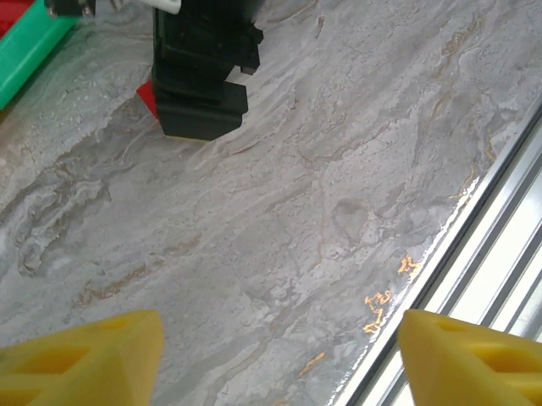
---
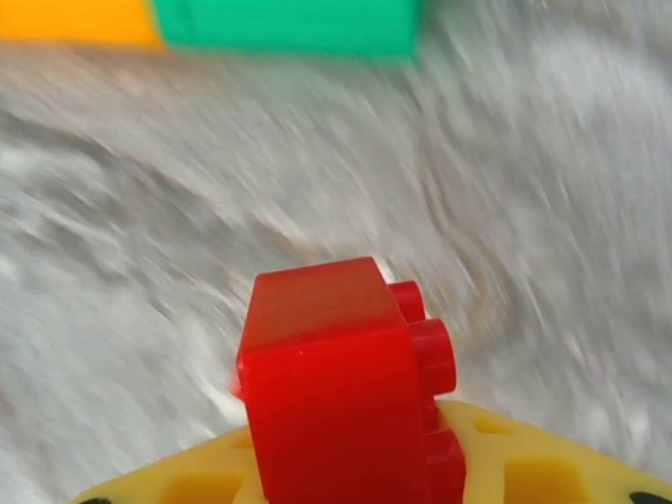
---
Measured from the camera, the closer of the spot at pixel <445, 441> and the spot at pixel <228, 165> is the spot at pixel <445, 441>.
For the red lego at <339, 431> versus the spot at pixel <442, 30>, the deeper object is the spot at pixel <442, 30>.
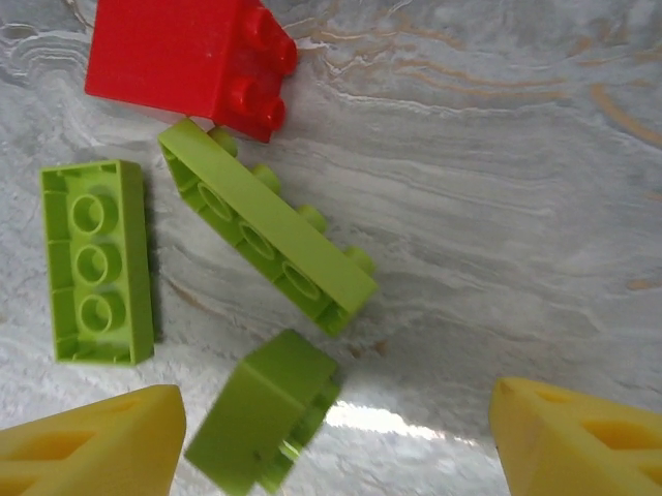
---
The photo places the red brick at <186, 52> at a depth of 93 millimetres.
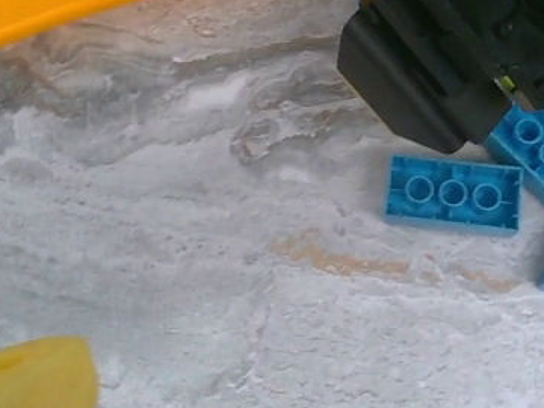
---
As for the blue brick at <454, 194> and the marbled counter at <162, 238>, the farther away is the marbled counter.
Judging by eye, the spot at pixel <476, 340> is 280 millimetres from the camera.
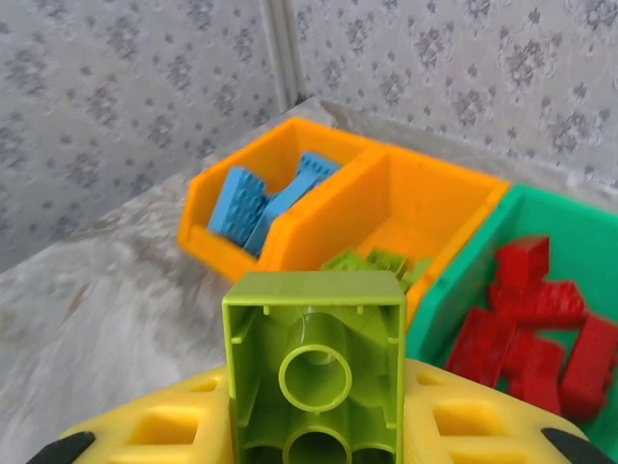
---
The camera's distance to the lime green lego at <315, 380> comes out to 77 millimetres.
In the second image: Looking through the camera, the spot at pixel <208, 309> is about 247 millimetres away.
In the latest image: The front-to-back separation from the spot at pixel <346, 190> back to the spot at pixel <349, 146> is 58 millimetres.
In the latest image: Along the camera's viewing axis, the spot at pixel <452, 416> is 71 millimetres out.
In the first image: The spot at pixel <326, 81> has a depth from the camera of 301 millimetres.
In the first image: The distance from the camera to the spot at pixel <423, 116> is 289 millimetres.
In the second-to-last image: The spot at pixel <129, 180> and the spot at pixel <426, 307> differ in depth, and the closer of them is the spot at pixel <426, 307>.
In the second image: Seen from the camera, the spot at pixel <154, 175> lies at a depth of 276 millimetres.
